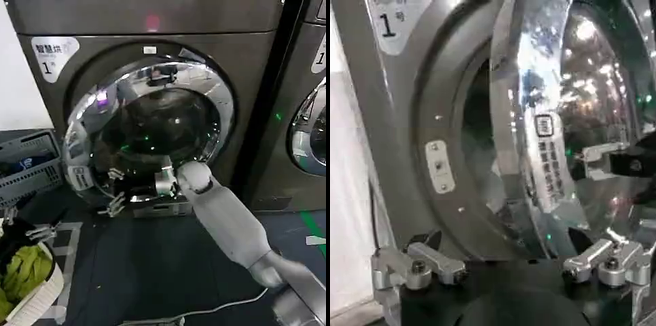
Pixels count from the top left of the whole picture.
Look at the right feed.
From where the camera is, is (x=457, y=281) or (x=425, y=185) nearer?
(x=457, y=281)

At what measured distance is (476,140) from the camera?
49.3cm

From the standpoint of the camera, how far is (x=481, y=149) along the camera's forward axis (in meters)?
0.495

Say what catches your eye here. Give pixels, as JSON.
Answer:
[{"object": "white sticker", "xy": [547, 163]}]

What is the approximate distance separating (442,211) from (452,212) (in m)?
0.016

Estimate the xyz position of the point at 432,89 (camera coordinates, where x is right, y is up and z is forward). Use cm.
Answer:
(-9.5, 11.4, 46.0)

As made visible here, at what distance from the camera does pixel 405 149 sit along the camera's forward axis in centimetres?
44.7

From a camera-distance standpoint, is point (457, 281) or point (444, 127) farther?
point (444, 127)

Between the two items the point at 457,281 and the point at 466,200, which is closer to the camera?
the point at 457,281

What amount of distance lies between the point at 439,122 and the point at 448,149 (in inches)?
1.76

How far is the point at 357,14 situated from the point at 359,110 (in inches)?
5.25

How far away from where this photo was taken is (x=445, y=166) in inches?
18.77

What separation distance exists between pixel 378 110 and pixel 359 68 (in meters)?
0.064

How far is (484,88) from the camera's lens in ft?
1.609

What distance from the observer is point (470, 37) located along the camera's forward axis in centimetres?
47.6

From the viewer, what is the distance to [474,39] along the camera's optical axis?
1.569ft

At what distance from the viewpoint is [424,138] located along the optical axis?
0.462 metres

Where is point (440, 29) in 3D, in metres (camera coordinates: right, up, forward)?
(-0.081, 0.206, 0.453)
